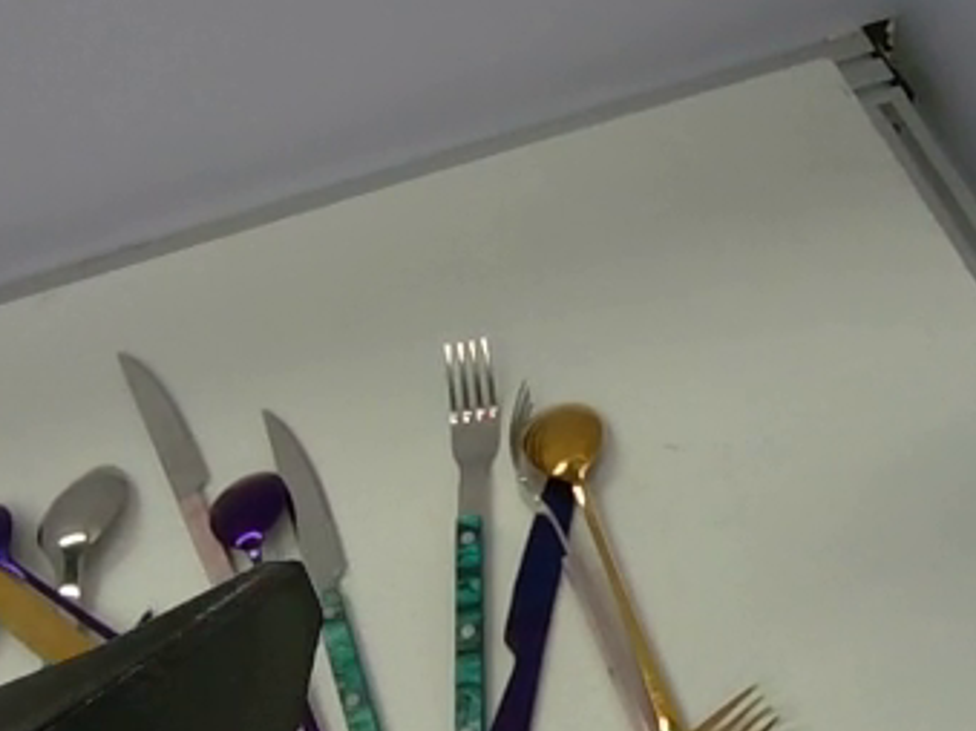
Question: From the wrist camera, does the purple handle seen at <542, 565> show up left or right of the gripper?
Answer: It's left for the purple handle seen at <542, 565>.

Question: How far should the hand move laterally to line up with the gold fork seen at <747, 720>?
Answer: About 4.1 cm to the right, I think.

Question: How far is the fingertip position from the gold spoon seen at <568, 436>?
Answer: Around 39.8 cm, I'd say.

